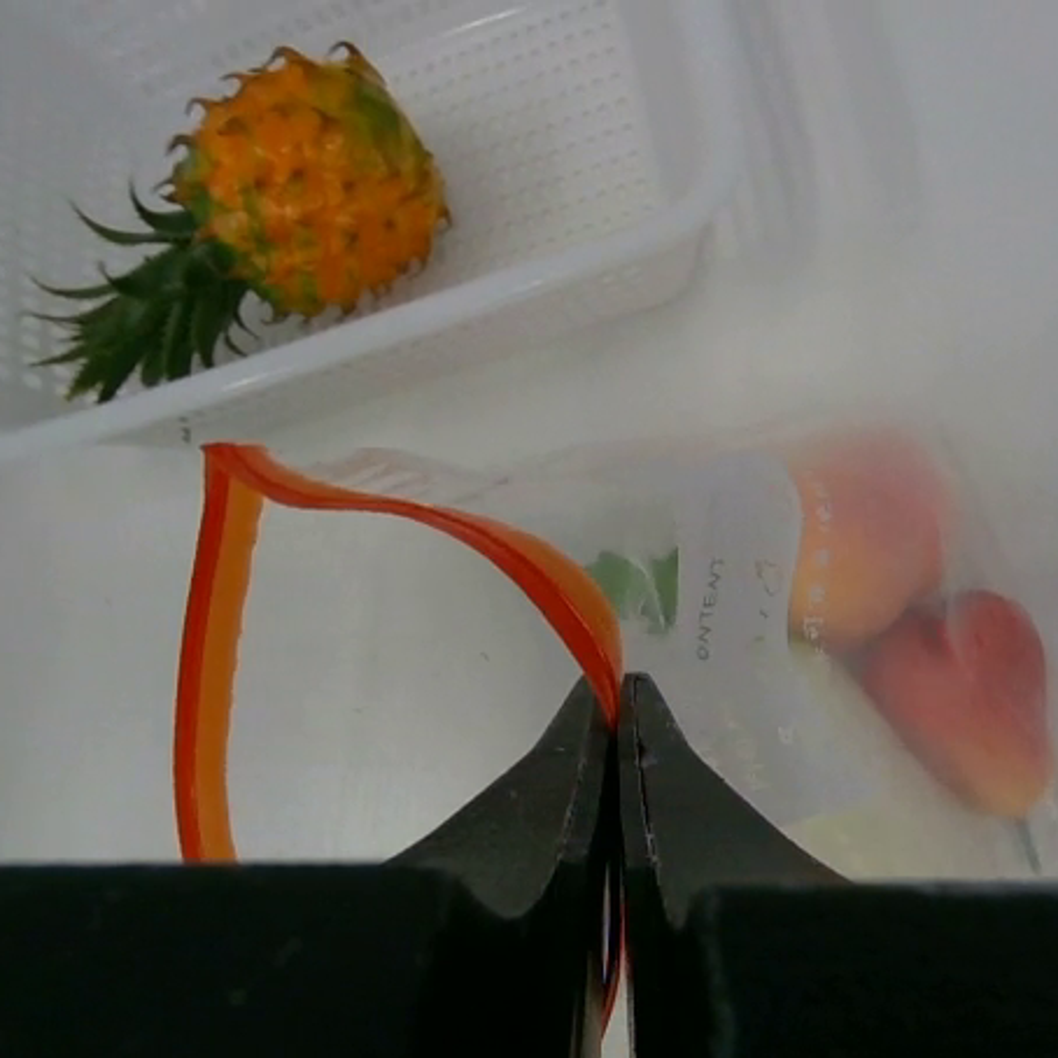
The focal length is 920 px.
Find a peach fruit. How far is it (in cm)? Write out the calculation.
Pixel: (861, 541)
Edges: (869, 436), (869, 642)
Size in the image = 642 - 436 = 206 px
Actual size ~ 8.7 cm
Distance from the camera = focal length * actual size / size in the image = 920 * 8.7 / 206 = 38.9 cm
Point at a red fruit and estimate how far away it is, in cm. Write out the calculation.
Pixel: (965, 688)
Edges: (912, 610), (1048, 785)
Size in the image = sqrt((1048 - 912)**2 + (785 - 610)**2) = 222 px
Actual size ~ 8.0 cm
Distance from the camera = focal length * actual size / size in the image = 920 * 8.0 / 222 = 33.2 cm
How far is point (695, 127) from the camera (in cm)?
33.3
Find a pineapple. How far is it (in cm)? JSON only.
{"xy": [308, 206], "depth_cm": 36.7}
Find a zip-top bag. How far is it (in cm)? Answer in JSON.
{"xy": [826, 618], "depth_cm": 35.8}
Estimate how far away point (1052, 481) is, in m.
0.36
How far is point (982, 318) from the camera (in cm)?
38.0
